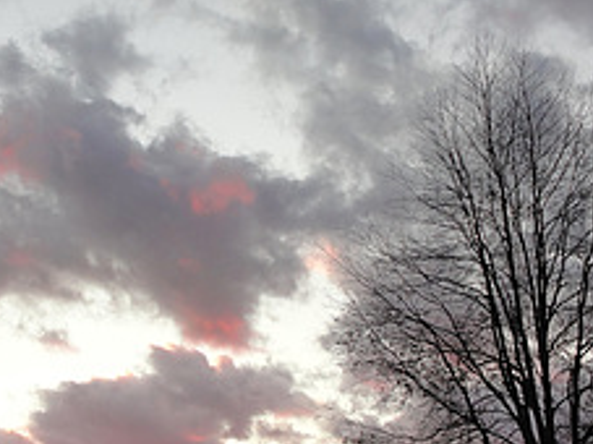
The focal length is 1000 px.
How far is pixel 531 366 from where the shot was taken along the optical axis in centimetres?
2686

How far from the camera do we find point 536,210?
91.9 ft

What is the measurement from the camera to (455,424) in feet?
87.8

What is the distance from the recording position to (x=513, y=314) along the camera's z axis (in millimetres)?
27382
